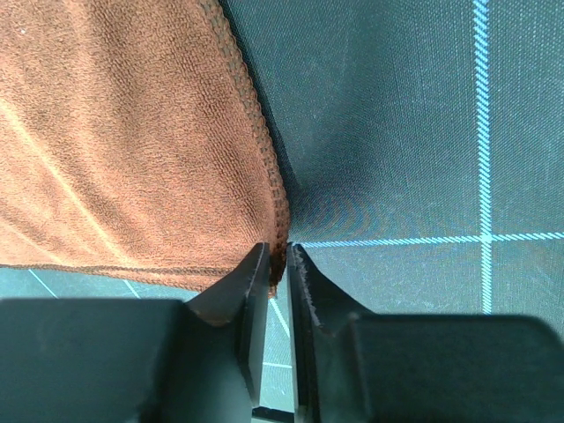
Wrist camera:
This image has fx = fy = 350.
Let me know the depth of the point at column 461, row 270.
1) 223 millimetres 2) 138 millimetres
2
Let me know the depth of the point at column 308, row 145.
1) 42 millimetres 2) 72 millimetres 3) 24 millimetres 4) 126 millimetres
4
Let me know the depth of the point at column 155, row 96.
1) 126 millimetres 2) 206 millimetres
1
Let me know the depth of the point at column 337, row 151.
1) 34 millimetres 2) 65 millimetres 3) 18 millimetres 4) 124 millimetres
4
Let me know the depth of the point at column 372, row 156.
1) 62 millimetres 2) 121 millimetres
2
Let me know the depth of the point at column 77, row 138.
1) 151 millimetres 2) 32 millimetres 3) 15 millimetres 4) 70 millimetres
1
